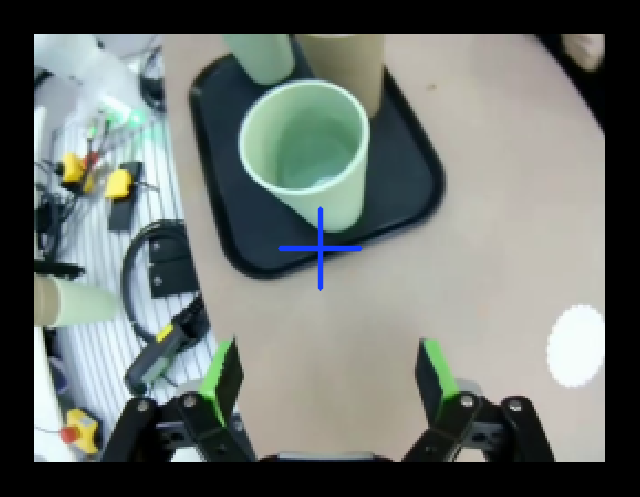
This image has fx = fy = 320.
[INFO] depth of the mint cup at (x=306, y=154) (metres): 0.294
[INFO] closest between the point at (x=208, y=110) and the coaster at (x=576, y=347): coaster at (x=576, y=347)
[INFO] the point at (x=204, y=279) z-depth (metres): 0.369
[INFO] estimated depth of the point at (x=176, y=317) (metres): 0.487
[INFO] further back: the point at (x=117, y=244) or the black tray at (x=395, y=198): point at (x=117, y=244)
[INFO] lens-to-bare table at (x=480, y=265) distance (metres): 0.321
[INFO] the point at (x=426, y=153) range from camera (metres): 0.339
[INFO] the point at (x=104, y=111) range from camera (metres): 0.542
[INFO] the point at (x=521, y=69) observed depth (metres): 0.338
